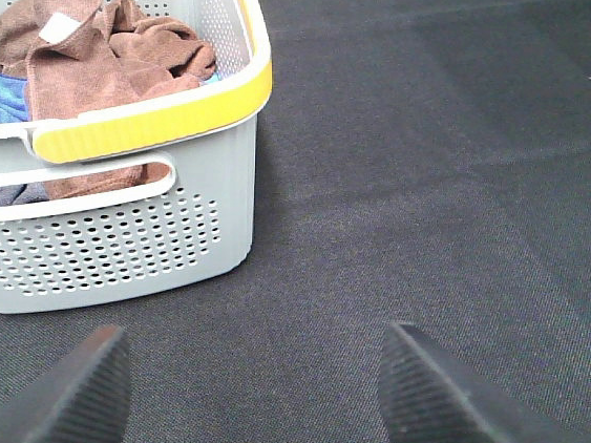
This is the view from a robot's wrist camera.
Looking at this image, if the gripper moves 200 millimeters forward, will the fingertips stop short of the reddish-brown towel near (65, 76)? yes
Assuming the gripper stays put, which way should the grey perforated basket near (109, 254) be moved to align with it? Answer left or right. right
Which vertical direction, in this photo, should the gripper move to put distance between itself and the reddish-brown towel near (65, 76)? down
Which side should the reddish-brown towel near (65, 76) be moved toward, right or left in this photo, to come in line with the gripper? right
